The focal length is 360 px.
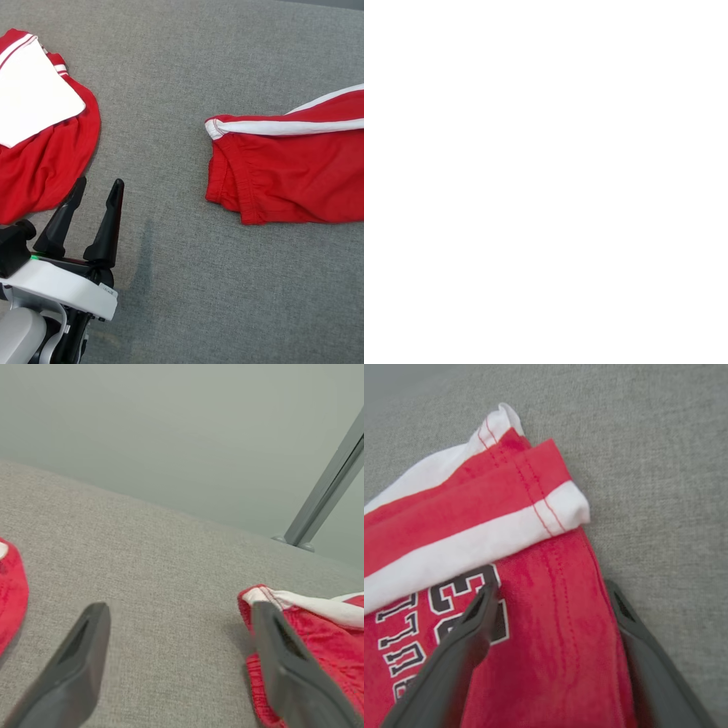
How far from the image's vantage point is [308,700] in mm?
69

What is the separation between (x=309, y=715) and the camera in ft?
0.217

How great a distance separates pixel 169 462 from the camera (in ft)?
2.215

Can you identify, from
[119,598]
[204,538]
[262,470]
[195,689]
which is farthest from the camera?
[262,470]

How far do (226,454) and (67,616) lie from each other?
50.7 cm

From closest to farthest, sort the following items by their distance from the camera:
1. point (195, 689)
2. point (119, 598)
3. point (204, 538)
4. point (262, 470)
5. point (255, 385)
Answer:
point (195, 689) < point (119, 598) < point (204, 538) < point (255, 385) < point (262, 470)

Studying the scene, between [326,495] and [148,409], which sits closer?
[148,409]

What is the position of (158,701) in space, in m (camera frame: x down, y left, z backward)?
(0.090, 0.013, -0.204)

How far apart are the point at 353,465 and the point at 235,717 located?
61.8 centimetres

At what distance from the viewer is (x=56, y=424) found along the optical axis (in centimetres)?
63.3

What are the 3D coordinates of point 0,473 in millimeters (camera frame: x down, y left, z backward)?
(-74, 185, -372)

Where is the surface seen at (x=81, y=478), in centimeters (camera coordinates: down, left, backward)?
(-12.7, 19.2, -69.2)

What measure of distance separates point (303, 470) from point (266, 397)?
0.157 metres

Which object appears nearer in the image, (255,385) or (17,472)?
(17,472)

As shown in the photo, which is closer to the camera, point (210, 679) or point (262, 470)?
point (210, 679)

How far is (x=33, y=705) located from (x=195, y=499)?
2.185 feet

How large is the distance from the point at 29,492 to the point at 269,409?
1.437ft

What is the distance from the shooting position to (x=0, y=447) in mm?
655

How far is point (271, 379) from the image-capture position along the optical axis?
59.2cm

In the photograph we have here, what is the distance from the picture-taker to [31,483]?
0.371 m

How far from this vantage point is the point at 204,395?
0.606 m

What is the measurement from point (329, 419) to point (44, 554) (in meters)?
0.557

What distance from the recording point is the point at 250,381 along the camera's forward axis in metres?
0.594
